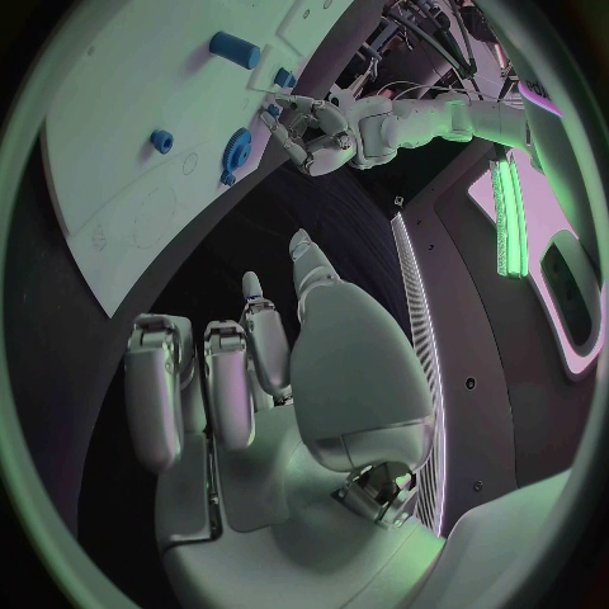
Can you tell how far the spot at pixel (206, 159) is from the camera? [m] 0.174 metres.
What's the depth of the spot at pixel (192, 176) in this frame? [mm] 170 millimetres.
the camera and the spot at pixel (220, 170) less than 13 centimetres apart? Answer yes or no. No.
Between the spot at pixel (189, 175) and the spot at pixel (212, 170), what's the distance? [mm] 54 millimetres.
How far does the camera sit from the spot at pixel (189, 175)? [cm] 16.4 centimetres.
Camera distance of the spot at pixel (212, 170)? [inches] 8.1 inches.
